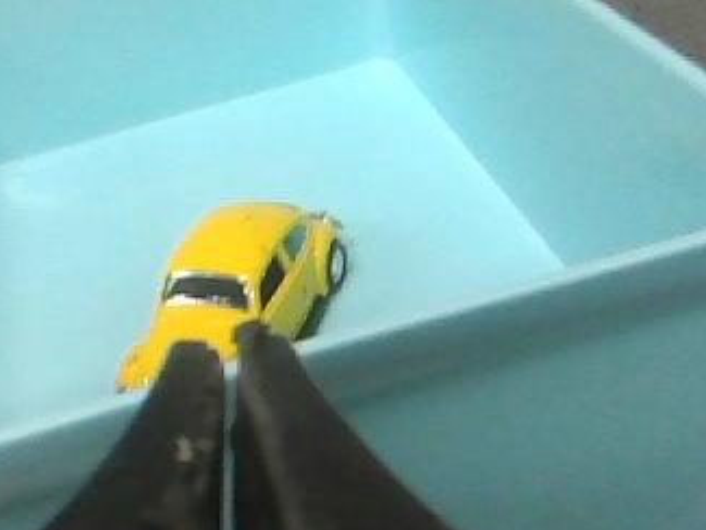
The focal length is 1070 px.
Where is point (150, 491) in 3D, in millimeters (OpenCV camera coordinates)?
(-15, 16, 78)

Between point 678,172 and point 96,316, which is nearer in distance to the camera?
point 678,172

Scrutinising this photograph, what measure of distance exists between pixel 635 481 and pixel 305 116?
0.880 ft

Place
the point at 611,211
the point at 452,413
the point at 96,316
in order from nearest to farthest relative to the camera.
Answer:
the point at 452,413 → the point at 611,211 → the point at 96,316

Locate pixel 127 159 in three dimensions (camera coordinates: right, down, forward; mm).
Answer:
(-101, -47, 472)

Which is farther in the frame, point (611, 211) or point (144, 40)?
point (144, 40)

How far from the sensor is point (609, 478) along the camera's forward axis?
0.807ft

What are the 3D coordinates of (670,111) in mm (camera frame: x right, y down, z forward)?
(76, -37, 268)

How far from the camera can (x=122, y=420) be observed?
196mm

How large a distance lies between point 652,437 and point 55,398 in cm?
19.4

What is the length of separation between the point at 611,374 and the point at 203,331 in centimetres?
12.7

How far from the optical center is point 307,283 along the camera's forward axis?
35.1 cm

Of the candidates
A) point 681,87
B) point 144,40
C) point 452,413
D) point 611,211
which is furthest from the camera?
point 144,40

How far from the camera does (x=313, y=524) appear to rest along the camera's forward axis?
7.7 centimetres

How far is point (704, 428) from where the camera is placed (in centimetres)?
24.5

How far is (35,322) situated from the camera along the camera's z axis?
1.265ft

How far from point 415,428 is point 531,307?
3.4cm

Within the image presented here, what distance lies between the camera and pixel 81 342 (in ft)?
1.22

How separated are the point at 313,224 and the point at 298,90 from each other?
15.4 cm

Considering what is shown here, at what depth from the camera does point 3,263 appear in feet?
1.38

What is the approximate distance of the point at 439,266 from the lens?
1.236 ft

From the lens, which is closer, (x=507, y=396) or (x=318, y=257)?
(x=507, y=396)

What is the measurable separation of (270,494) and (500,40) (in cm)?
29.9
